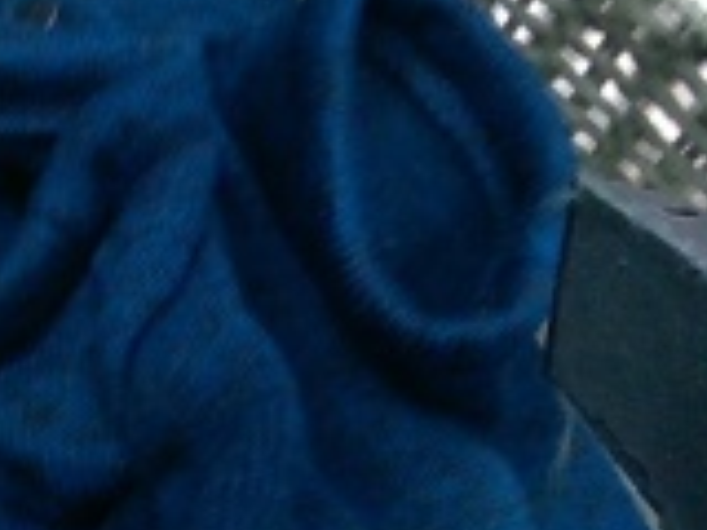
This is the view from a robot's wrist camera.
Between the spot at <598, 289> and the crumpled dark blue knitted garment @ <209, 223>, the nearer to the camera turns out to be the spot at <598, 289>.
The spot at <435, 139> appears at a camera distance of 18.9 cm.
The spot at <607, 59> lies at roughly 20.7 cm from the camera.
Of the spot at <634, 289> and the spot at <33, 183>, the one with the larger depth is the spot at <33, 183>.
